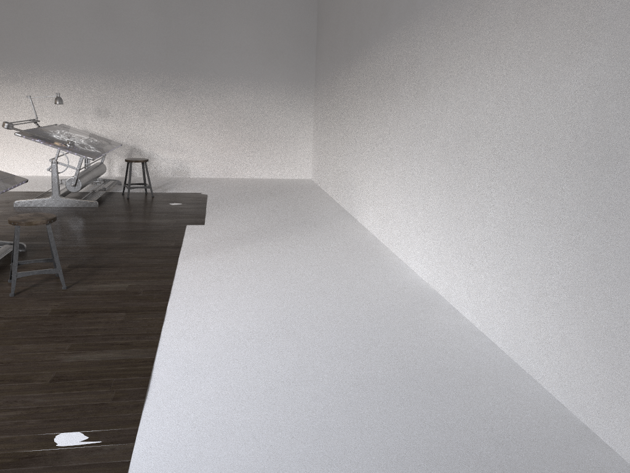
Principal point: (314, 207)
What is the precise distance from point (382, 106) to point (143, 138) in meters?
5.13

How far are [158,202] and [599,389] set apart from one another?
597 centimetres

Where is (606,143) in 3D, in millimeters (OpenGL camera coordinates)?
(1284, 283, -2402)

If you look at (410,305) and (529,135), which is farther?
(410,305)

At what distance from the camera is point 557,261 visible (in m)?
2.74

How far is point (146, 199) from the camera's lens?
746cm

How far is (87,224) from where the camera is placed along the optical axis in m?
5.92

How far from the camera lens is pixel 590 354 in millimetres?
2496

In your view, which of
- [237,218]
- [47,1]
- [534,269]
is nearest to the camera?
[534,269]

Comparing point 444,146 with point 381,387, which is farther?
point 444,146

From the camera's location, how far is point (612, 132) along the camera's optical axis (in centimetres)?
237

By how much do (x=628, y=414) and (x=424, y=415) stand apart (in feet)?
2.79

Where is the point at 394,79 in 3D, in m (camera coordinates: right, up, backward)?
(0.77, 1.24, -5.29)

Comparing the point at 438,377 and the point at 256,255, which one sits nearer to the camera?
the point at 438,377

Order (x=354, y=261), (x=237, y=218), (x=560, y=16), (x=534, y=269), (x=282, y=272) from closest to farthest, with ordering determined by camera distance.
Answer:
(x=560, y=16)
(x=534, y=269)
(x=282, y=272)
(x=354, y=261)
(x=237, y=218)

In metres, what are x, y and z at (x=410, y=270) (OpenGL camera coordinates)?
(0.83, -0.55, -4.75)

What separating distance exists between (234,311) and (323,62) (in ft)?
19.8

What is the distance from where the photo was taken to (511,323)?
317 cm

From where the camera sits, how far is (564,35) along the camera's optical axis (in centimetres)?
269

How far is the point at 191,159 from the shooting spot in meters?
9.50

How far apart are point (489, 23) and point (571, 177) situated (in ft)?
4.29

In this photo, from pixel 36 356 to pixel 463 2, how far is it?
350 cm

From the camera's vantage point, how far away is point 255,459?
2.20 m
